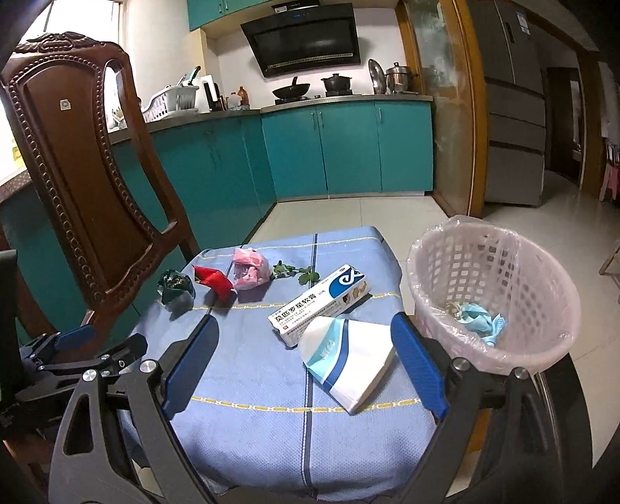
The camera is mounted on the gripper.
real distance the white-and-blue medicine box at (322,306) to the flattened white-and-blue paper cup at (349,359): 9 centimeters
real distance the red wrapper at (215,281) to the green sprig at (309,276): 14 centimeters
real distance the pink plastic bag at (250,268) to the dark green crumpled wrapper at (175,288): 14 centimeters
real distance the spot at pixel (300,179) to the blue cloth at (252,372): 170 centimeters
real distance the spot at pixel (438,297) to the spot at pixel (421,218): 117 centimeters
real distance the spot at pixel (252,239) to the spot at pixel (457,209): 130 centimeters
